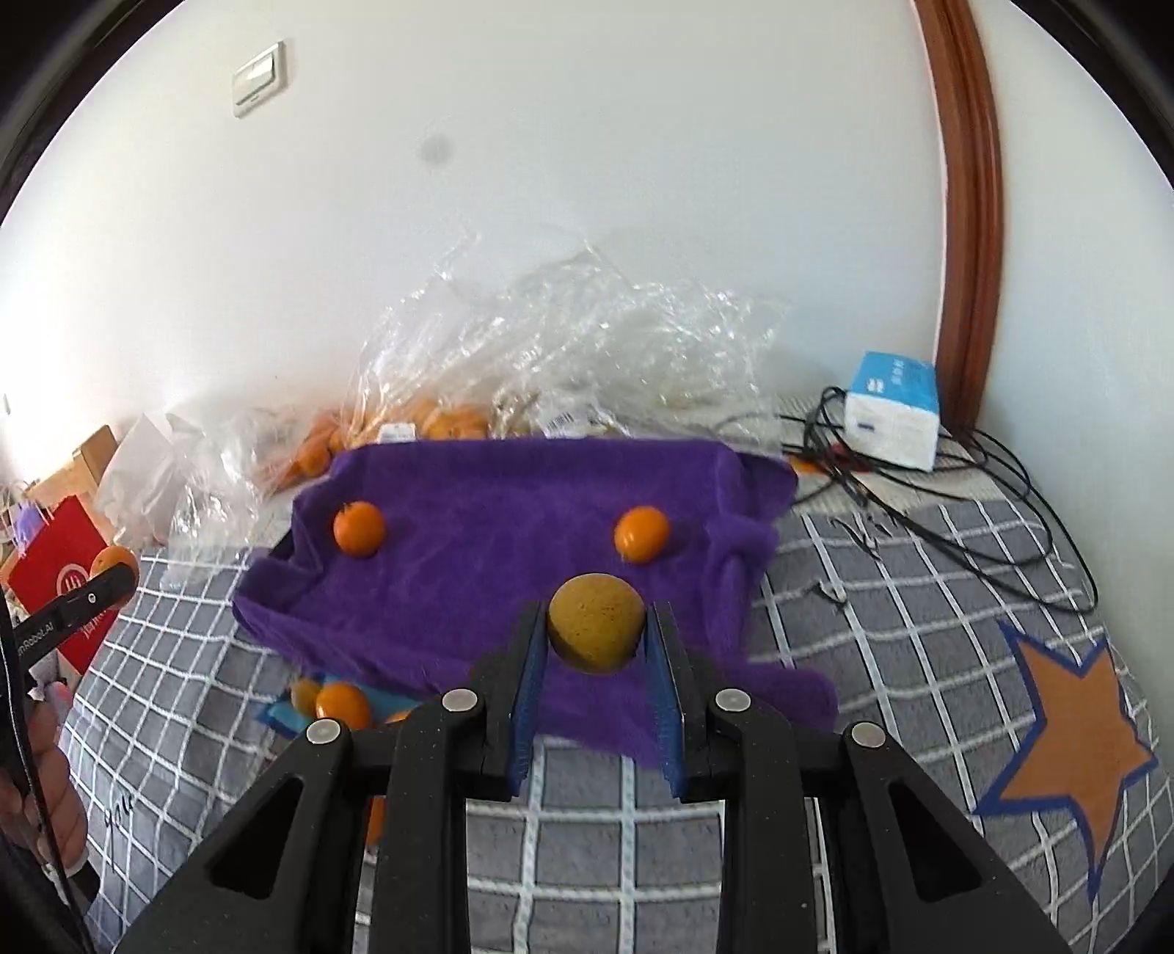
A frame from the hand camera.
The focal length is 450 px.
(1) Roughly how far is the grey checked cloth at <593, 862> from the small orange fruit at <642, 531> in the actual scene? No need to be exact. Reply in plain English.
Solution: Going straight from the grey checked cloth at <593, 862> to the small orange fruit at <642, 531> covers 7 inches.
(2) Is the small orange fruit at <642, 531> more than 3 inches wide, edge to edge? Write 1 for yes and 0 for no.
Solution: 0
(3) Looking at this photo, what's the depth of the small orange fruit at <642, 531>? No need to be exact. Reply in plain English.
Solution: From where the picture was taken, the small orange fruit at <642, 531> is about 11 inches away.
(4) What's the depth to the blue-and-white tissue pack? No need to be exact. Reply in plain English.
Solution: Seen from the camera, the blue-and-white tissue pack lies at a depth of 12 inches.
